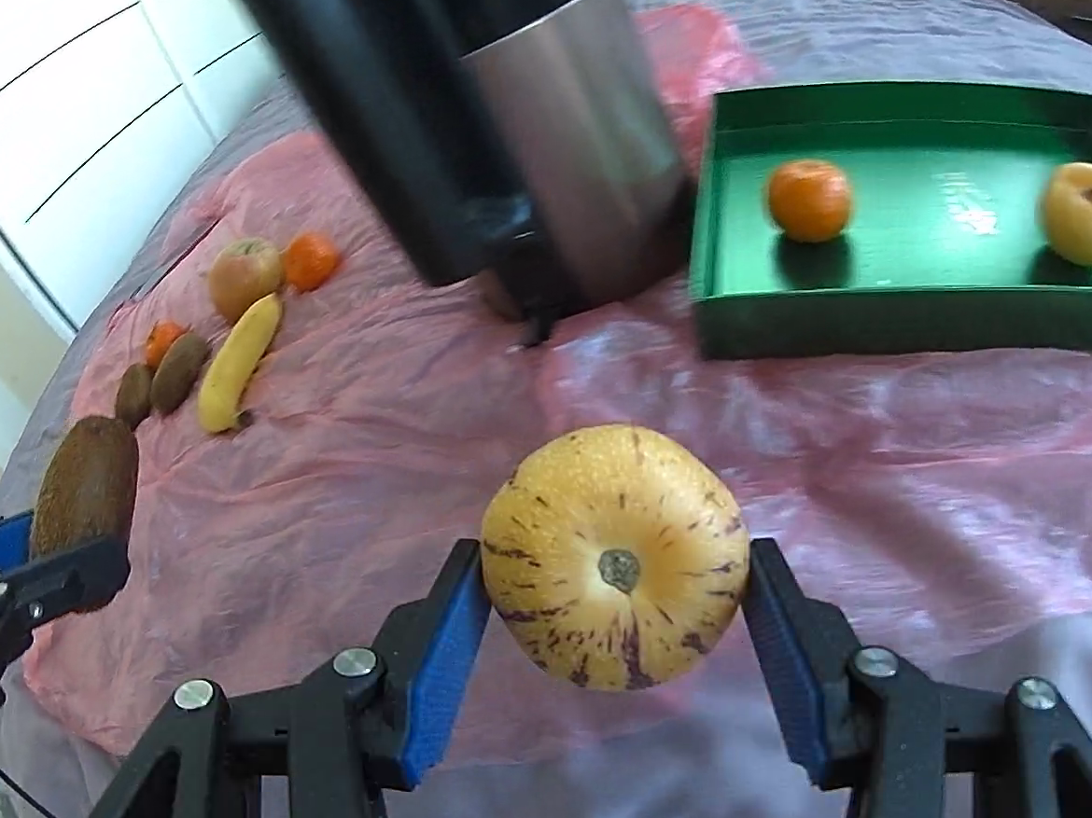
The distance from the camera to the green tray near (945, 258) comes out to 23.6 centimetres.
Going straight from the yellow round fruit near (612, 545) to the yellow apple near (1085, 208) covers 26.0 centimetres.
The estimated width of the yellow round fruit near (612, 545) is 4.9 centimetres.
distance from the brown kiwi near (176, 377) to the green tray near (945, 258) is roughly 51.8 centimetres
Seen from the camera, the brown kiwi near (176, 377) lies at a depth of 35.5 centimetres.
